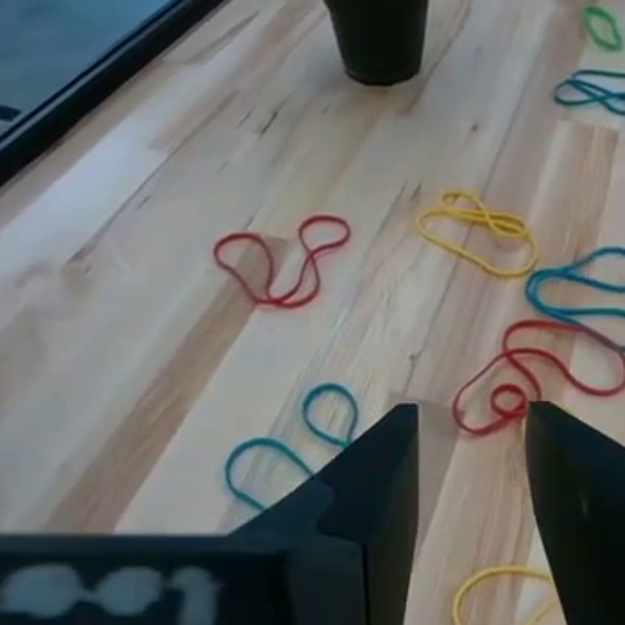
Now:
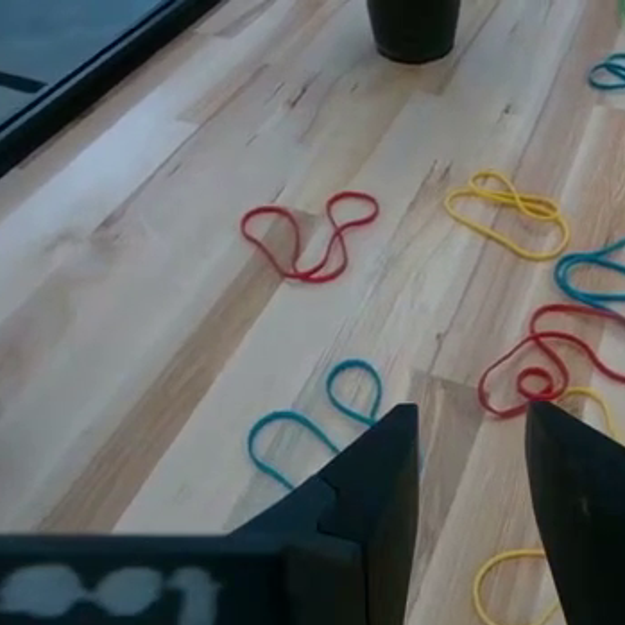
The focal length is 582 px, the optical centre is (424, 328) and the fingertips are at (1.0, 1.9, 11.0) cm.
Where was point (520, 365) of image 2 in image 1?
[494, 382]
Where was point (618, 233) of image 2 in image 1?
[587, 247]
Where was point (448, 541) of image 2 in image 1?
[429, 557]
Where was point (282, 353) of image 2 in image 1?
[257, 379]
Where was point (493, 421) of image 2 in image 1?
[468, 439]
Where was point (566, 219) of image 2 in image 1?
[536, 235]
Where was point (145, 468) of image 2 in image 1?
[123, 499]
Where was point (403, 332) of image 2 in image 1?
[377, 354]
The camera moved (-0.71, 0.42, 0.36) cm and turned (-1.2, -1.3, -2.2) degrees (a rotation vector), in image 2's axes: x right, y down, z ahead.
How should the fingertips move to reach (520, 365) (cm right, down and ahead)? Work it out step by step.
Same point in image 1: (494, 382)
Lens distortion: small
Corrected for the turn = (494, 382) rotated by (1.2, 1.3, 2.2) degrees = (505, 373)
Parallax in x = 505 - 520 = -15 px
Pixels from centre = 505 - 424 = 81 px
Depth = (focal length * move right - pixels from centre * move ahead) / parallax = (582 * (-0.71) - 81 * 0.36) / (-15) = (-413.22 - 29.16) / (-15) = -442.38 / (-15) = 29.5 cm
Right of the camera = (x - centre x) * depth / focal length = (520 - 424) * 29.5 / 582 = 4.9 cm
Down from the camera = (y - centre y) * depth / focal length = (365 - 328) * 29.5 / 582 = 1.9 cm
Offset = (right, down, depth) - fingertips = (4.9, 1.9, 29.5) - (1.0, 1.9, 11.0) = (3.9, 0.0, 18.5) cm
Between the fingers? no
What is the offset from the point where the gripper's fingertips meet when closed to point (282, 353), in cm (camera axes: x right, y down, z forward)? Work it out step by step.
Same point in image 1: (257, 379)
Lens distortion: small
Corrected for the turn = (257, 379) rotated by (1.2, 1.3, 2.2) degrees = (270, 360)
Parallax in x = 270 - 282 = -12 px
Pixels from centre = 270 - 424 = -154 px
Depth = (focal length * move right - pixels from centre * move ahead) / parallax = (582 * (-0.71) - (-154) * 0.36) / (-12) = (-413.22 - (-55.44)) / (-12) = -357.78 / (-12) = 29.8 cm
Right of the camera = (x - centre x) * depth / focal length = (282 - 424) * 29.8 / 582 = -7.3 cm
Down from the camera = (y - centre y) * depth / focal length = (353 - 328) * 29.8 / 582 = 1.3 cm
Offset = (right, down, depth) - fingertips = (-7.3, 1.3, 29.8) - (1.0, 1.9, 11.0) = (-8.3, -0.6, 18.8) cm
Between the fingers? no
